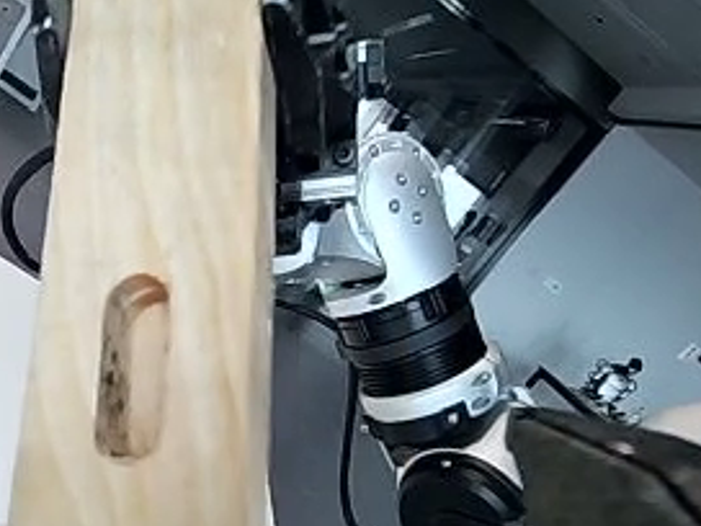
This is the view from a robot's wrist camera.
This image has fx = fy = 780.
Which would the camera see as farther away: the point at column 292, row 78 or the point at column 246, row 380? Tell me briefly. That would be the point at column 292, row 78.
From where this photo was taken, how far away is the point at column 253, row 496? Give it in cm. Tell me briefly. Somewhere near 10.3 cm.
How far is the point at column 439, row 473 from where the picture was taken? Give it in cm. Tell me briefly. 33.0 cm or so.
Please compare the point at column 400, row 287 and the point at column 246, row 413 and say which is nearer to the camera. Tell me briefly. the point at column 246, row 413
What depth does the camera see the point at column 413, row 367 at? Give it in cm. Tell me briefly. Depth: 33.9 cm.
From the point at column 246, row 413, how far is the point at column 253, row 496? Give it in cm. Tell me briefly. 1.1 cm or so.
